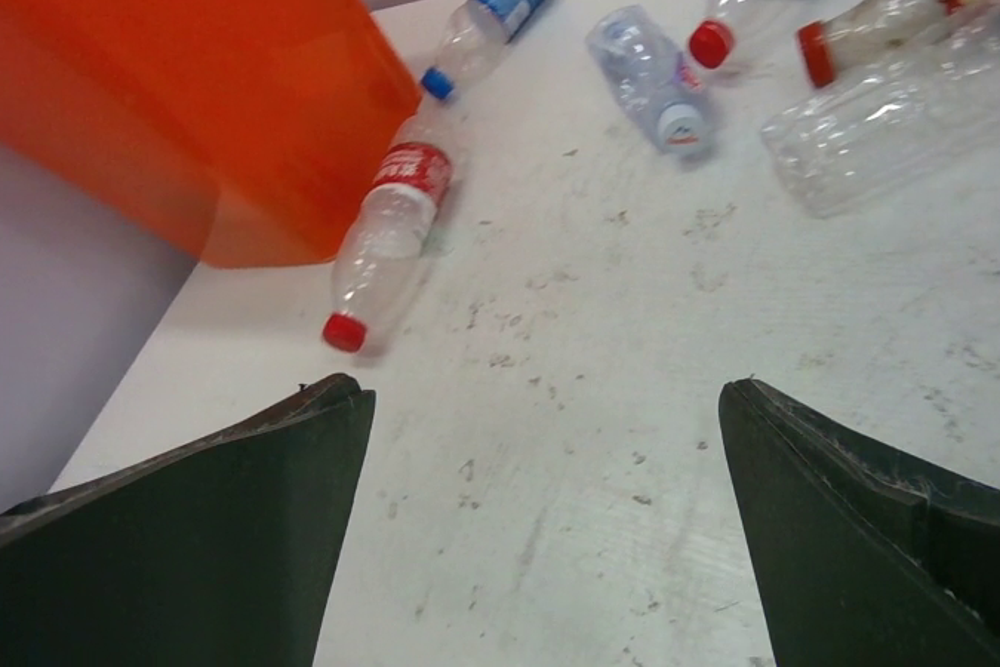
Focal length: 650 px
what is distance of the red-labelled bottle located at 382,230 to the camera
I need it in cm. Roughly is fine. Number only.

52

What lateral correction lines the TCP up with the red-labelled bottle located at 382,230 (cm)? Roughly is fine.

14 left

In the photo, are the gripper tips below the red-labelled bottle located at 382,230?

yes

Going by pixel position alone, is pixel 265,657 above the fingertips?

no

